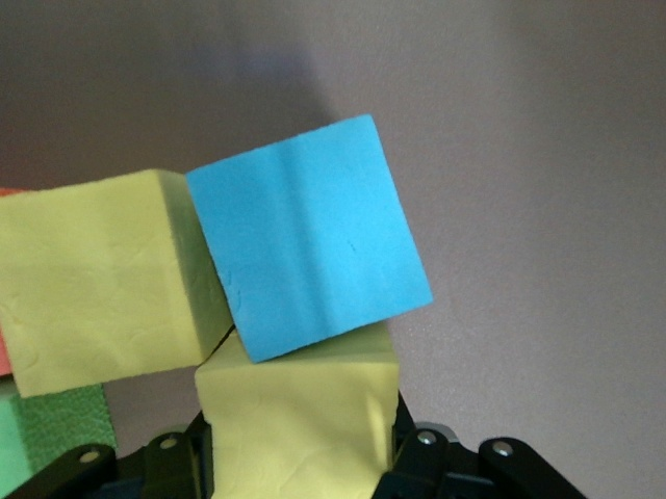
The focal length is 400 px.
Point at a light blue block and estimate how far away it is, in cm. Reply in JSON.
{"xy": [308, 240], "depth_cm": 12.3}
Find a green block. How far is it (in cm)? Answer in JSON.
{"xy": [52, 436], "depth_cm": 14.2}
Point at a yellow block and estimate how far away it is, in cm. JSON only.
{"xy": [296, 416], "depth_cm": 12.1}
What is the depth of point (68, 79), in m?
0.175
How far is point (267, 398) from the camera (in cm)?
12.1
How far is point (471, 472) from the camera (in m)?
0.105
